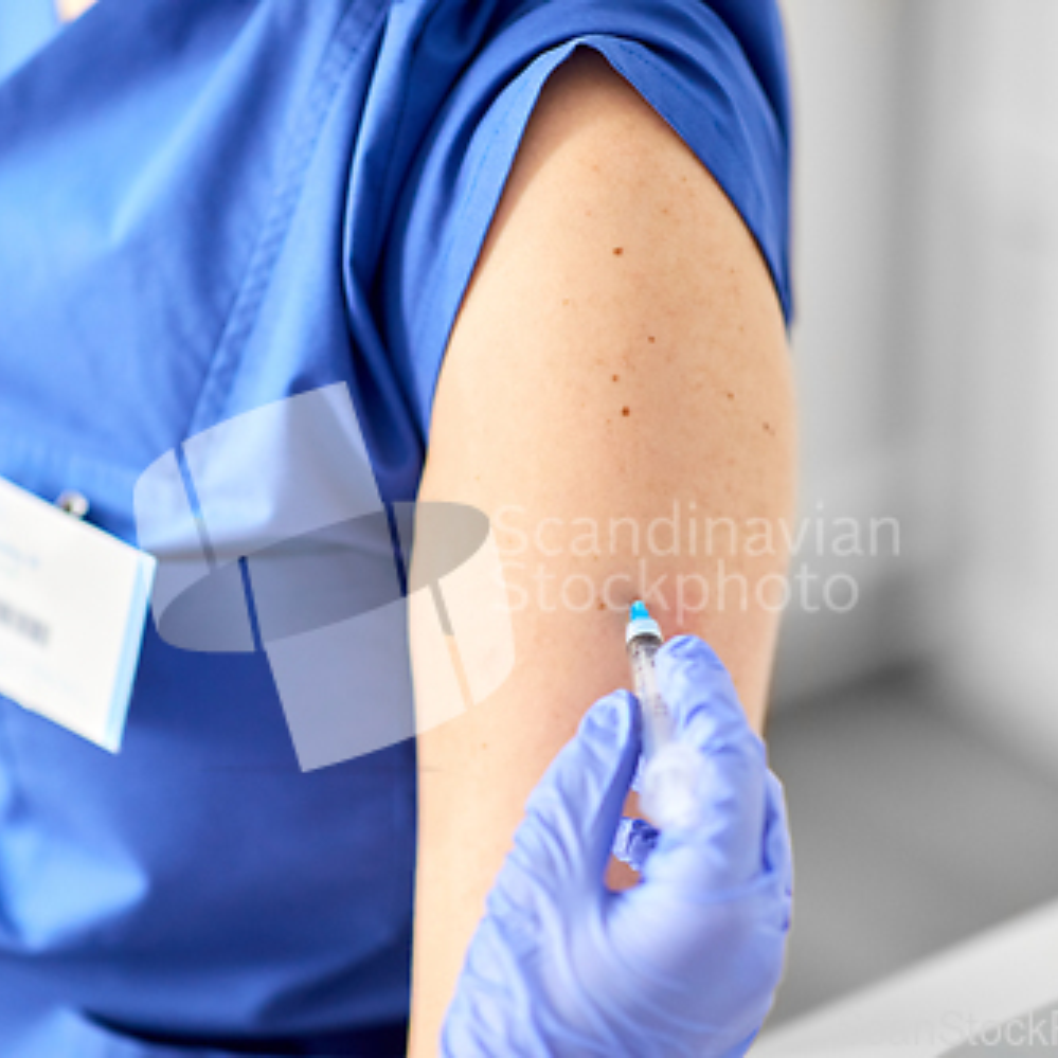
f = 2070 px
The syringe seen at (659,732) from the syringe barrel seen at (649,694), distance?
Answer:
0.011 m
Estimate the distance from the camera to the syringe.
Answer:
0.568 m
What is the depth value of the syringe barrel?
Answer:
0.572 m
